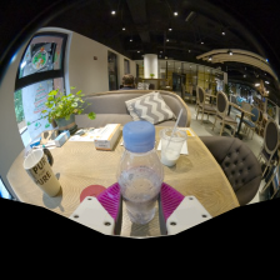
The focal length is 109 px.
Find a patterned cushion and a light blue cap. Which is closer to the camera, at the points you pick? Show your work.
Patterned cushion: at (150, 108), depth ~ 121.6 cm
Light blue cap: at (139, 135), depth ~ 8.7 cm
Comparison: 8.7 < 121.6
Answer: light blue cap
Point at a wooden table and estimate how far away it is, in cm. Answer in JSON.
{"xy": [88, 165], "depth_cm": 35.6}
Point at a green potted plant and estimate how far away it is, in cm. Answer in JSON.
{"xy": [62, 110], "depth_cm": 48.3}
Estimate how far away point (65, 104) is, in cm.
48.6
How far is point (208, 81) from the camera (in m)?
4.940
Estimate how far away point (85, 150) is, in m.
0.435
